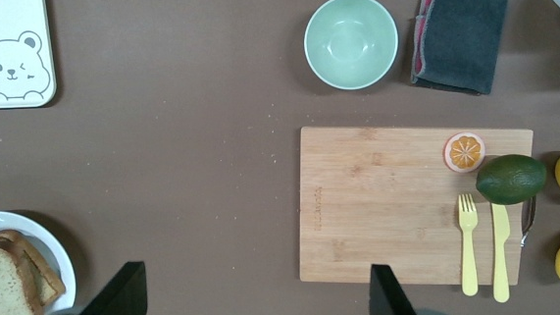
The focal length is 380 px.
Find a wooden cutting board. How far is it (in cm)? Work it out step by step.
Pixel: (379, 189)
Endpoints: (414, 283), (416, 129)
Size in pixels = √((416 - 414)² + (283 - 129)²) = 154 px
Real size ≈ 23.6 cm
Distance = focal length × real size / size in pixels = 380 × 23.6 / 154 = 58.2 cm
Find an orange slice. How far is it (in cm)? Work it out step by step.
Pixel: (464, 152)
Endpoints: (444, 152), (484, 152)
Size in pixels = 484 - 444 = 40 px
Real size ≈ 5.6 cm
Distance = focal length × real size / size in pixels = 380 × 5.6 / 40 = 53.2 cm
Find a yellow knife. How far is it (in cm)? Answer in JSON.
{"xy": [498, 211], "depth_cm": 54.9}
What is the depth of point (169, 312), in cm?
61.7
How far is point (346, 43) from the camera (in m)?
0.529
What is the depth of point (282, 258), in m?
0.594
